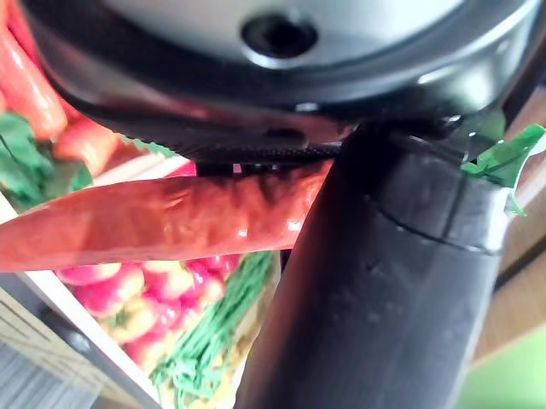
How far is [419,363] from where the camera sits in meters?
0.047

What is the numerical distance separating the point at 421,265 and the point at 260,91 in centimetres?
4.1

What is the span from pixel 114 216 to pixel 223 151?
0.044 meters

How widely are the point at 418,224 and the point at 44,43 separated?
6.8cm

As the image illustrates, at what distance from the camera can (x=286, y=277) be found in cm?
5.8

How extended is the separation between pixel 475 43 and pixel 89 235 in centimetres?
10.6

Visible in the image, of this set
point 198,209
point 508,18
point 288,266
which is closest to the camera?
point 508,18

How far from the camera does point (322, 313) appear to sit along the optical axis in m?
0.048

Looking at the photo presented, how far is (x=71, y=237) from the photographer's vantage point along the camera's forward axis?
3.14 inches

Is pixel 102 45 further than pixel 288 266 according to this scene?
No

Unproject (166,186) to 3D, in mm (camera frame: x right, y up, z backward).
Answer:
(-40, 11, -88)

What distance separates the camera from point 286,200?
8.7 cm

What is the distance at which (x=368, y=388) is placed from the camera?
4.7 centimetres

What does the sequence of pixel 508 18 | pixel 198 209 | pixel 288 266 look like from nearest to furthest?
pixel 508 18
pixel 288 266
pixel 198 209

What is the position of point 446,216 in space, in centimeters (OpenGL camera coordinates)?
(2.9, 0.0, -4.5)

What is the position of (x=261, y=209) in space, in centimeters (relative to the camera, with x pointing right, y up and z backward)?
(-0.8, 0.3, -8.9)

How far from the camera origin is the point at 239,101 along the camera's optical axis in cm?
4.4

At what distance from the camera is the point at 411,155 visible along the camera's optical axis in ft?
0.149

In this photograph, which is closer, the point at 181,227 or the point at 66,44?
the point at 66,44

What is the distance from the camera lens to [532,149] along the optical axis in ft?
0.287

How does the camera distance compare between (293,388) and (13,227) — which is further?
(13,227)

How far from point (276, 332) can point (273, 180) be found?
5.0 centimetres

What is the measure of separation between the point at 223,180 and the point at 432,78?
2.64 inches
